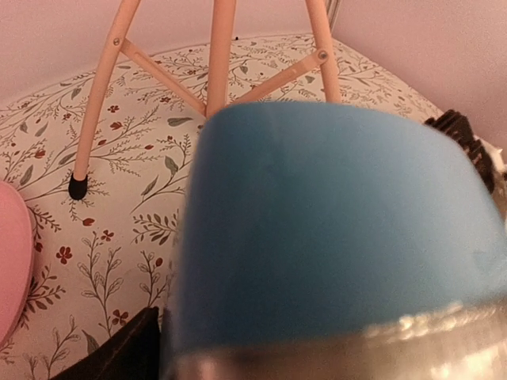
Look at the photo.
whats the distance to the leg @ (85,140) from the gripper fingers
19.7 cm

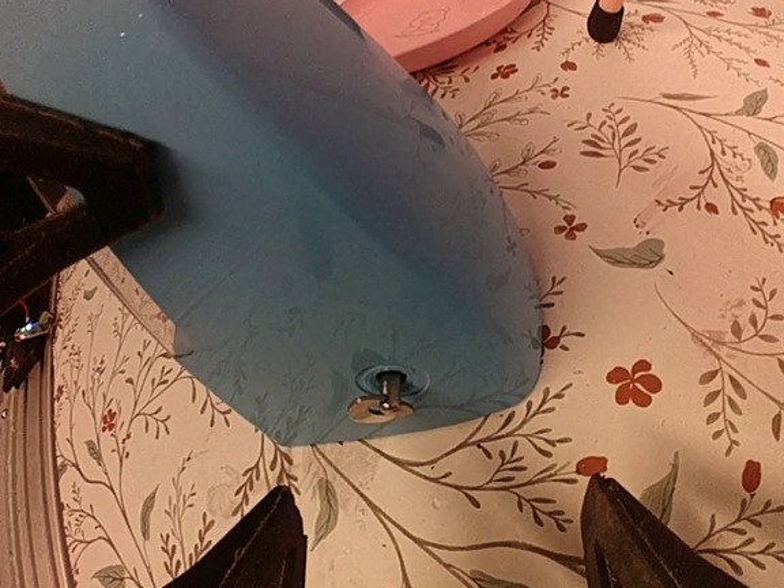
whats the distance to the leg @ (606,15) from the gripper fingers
25.0 cm

